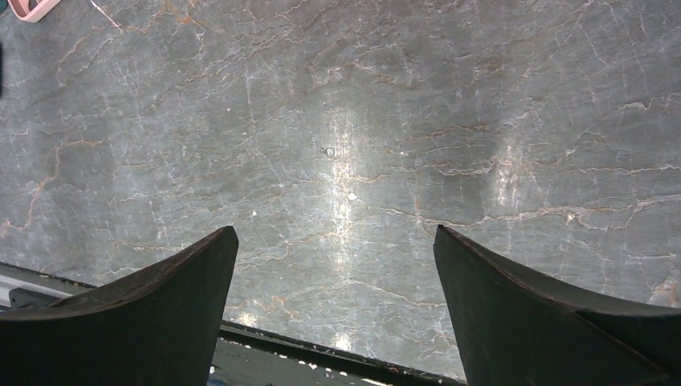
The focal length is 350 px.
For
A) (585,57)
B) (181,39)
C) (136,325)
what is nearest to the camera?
(136,325)

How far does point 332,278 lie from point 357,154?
0.115 m

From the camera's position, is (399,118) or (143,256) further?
(143,256)

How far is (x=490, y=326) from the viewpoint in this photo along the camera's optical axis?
0.095 m

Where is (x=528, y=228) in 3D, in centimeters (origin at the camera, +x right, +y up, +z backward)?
(13.7, -2.5, -24.8)

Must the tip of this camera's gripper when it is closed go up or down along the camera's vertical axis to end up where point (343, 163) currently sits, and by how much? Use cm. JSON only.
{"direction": "up", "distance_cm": 4.2}

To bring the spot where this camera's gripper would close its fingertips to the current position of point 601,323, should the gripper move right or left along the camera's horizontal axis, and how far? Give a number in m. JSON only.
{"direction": "right", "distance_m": 0.044}

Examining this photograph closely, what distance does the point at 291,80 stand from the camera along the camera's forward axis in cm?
28.5

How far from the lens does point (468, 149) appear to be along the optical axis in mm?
251

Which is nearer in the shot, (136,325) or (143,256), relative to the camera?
(136,325)

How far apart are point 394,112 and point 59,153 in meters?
0.394

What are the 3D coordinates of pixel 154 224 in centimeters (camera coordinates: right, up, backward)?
(-20.0, -3.4, -37.3)

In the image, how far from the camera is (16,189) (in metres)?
0.443

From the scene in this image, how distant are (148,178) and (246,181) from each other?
0.122 m

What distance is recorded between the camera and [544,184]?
239mm

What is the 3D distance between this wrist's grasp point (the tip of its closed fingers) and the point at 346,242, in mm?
153

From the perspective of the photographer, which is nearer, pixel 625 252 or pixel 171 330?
pixel 171 330

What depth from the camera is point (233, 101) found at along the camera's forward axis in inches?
12.13

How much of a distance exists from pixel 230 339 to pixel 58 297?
26.9cm

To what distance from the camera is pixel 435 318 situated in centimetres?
28.8

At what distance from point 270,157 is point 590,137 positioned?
0.240 metres

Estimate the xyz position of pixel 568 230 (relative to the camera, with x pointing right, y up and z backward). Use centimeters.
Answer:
(16.1, -2.6, -24.0)

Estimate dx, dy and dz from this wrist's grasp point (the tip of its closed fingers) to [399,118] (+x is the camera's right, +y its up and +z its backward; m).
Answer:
(0.048, 0.075, -0.113)

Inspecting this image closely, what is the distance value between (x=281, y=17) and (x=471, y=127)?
17.2cm

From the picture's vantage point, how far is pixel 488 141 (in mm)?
245

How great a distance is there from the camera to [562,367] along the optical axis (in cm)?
6.6

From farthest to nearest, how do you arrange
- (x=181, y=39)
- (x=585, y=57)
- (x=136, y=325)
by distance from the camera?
(x=181, y=39) > (x=585, y=57) > (x=136, y=325)
